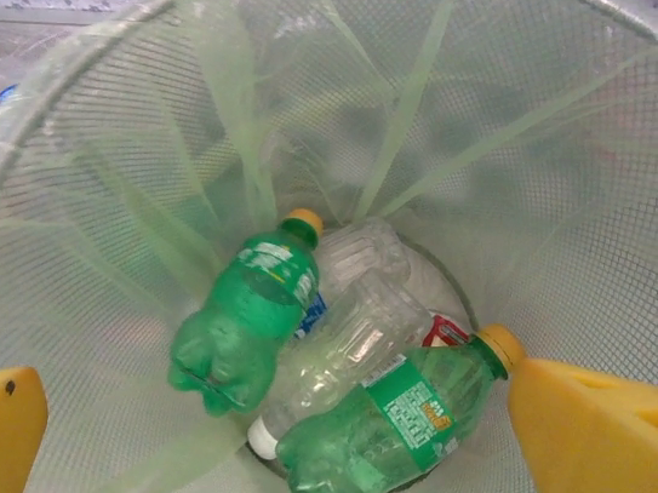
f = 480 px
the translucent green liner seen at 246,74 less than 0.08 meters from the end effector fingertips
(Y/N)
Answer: N
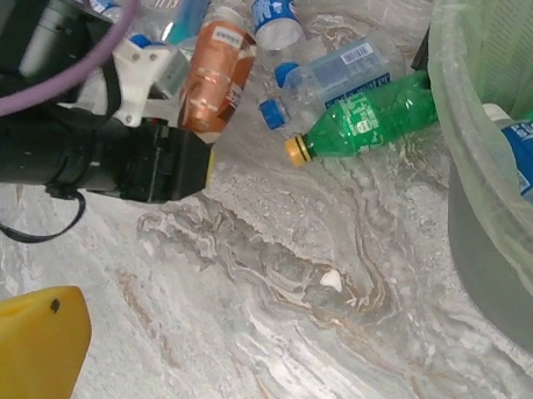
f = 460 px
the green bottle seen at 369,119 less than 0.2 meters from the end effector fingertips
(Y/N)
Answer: N
